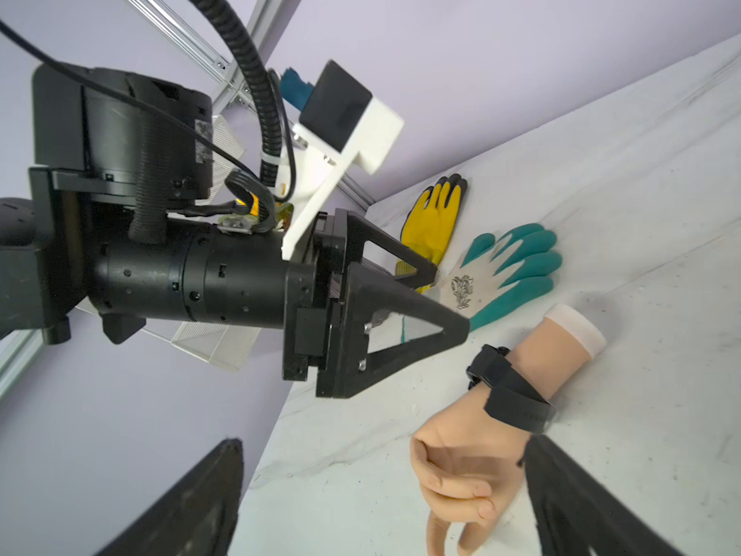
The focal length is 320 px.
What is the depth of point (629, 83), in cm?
42.1
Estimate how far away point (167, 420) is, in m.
0.571
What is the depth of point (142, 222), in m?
0.153
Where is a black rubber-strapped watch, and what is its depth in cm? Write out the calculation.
Position in the image: (516, 405)
Endpoints: (484, 410), (524, 379)
Apparent size = √((524 − 484)² + (410 − 379)²) = 51 px
True size ≈ 4.1 cm
Depth = focal length × true size ÷ apparent size = 320 × 4.1 ÷ 51 = 25.7 cm
